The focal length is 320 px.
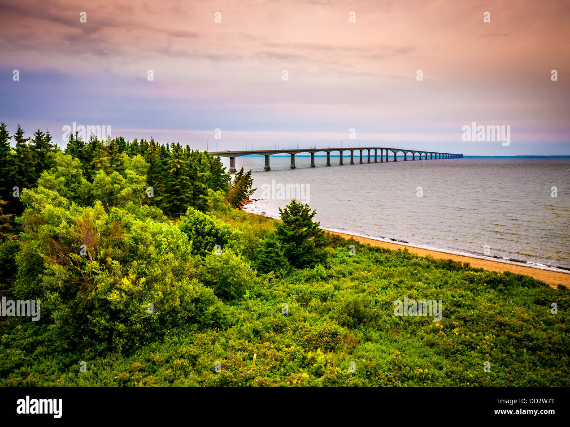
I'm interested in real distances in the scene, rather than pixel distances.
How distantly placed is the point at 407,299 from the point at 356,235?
78.9ft

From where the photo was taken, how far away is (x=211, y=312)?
62.4 ft

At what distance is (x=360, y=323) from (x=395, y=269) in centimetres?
1114

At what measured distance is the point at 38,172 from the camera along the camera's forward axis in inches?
1714

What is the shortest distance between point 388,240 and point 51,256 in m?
37.3

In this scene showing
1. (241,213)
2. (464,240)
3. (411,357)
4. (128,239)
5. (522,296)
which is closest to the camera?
(411,357)

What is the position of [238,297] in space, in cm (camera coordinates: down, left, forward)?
(589, 324, 2236)

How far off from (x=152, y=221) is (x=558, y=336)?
2820 cm

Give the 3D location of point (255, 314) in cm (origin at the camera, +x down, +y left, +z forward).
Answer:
(621, 181, 1952)

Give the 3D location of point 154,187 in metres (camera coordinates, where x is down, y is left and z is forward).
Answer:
(-3.98, 20.41, 49.89)

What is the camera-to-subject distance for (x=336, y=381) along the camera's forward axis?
1340 centimetres

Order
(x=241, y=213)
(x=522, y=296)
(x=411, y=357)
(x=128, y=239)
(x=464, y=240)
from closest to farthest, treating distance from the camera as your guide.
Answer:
(x=411, y=357) → (x=128, y=239) → (x=522, y=296) → (x=464, y=240) → (x=241, y=213)

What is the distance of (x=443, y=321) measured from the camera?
18666mm

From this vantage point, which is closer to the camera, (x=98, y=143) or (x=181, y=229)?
(x=181, y=229)

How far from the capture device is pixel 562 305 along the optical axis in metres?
21.1

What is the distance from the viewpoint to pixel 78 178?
4203 centimetres

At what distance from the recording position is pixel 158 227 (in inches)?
935

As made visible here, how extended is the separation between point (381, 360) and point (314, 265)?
1405cm

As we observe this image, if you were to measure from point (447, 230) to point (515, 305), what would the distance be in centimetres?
2868

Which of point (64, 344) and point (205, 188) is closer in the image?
point (64, 344)

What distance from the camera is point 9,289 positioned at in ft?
75.5

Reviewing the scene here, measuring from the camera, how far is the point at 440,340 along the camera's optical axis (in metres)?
16.6
